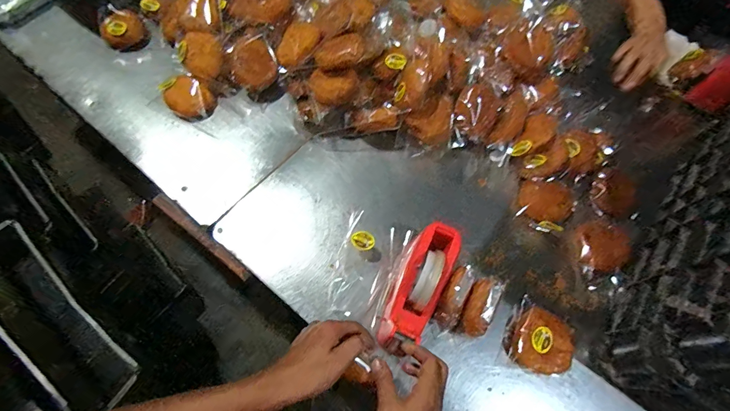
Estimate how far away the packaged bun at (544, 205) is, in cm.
69.5
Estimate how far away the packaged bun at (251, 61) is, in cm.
76.9
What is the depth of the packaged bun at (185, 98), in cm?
75.0
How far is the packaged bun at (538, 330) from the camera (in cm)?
60.3
